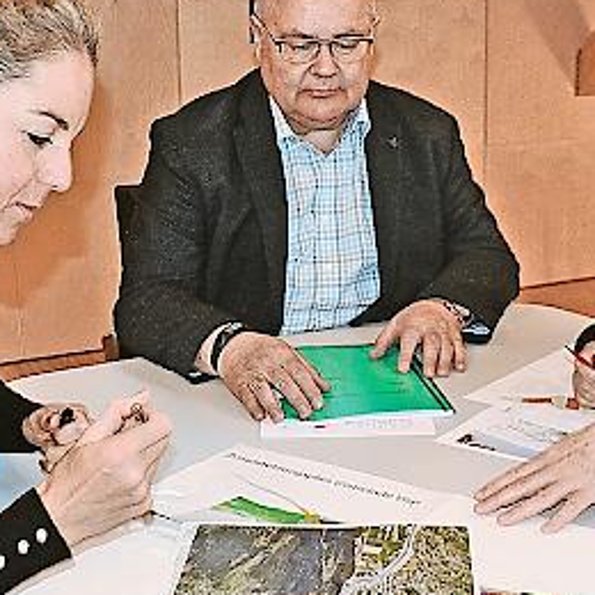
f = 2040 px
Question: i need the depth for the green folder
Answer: The camera is 8.1 ft from the green folder.

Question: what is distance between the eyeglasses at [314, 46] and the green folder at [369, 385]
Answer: Somewhere around 1.8 ft.

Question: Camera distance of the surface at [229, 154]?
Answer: That's 9.3 ft.

